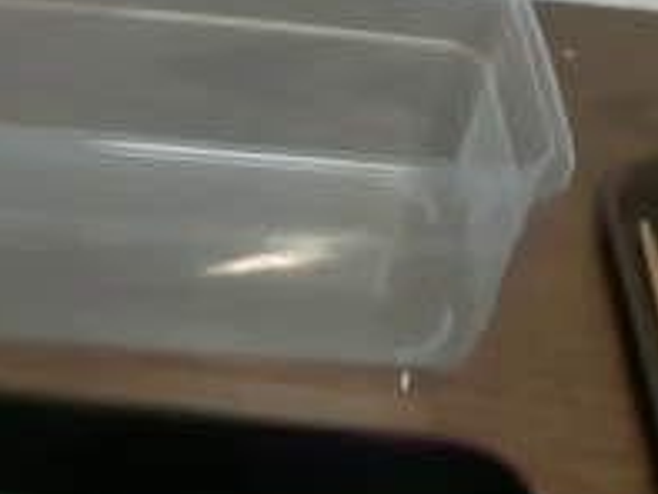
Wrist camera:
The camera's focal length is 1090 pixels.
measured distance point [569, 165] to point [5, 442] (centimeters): 18.7
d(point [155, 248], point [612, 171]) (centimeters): 23.9
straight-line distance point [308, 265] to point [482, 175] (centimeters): 6.5
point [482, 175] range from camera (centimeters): 32.3
